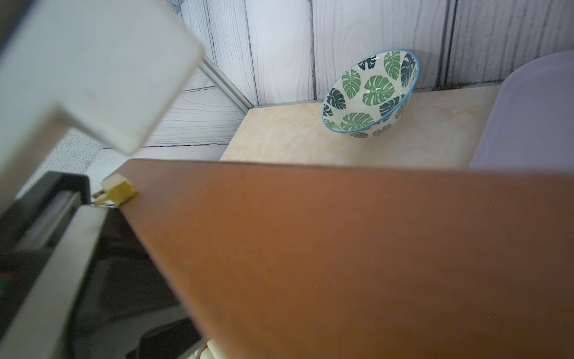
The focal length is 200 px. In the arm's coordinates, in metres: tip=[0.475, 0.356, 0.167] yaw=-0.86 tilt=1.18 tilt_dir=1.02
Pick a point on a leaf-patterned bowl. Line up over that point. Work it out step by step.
Leaf-patterned bowl: pixel (369, 93)
Going straight down, the gripper lands at: (379, 325)
Offset right in the picture ≈ 0.065 m, after correcting for the viewing angle (in raw pixels, the point is left of the landing spot)
Offset up in the picture ≈ 0.269 m
Picture right, in the arm's axes = (cos(yaw), sin(yaw)) = (cos(-0.86), sin(-0.86)) = (0.652, -0.758)
Picture up, in the arm's axes = (-sin(yaw), cos(yaw)) = (0.758, 0.652)
Move = offset right × picture right + offset up × picture up = 0.065 × (0.652, -0.758) + 0.269 × (0.758, 0.652) = (0.246, 0.126) m
Goal = tip + move = (0.475, 0.356) + (0.246, 0.126) = (0.721, 0.482) m
Length of the move = √(0.246² + 0.126²) = 0.276 m
Lined up to begin with (within 0.02 m)? 0.276 ≥ 0.02, so no
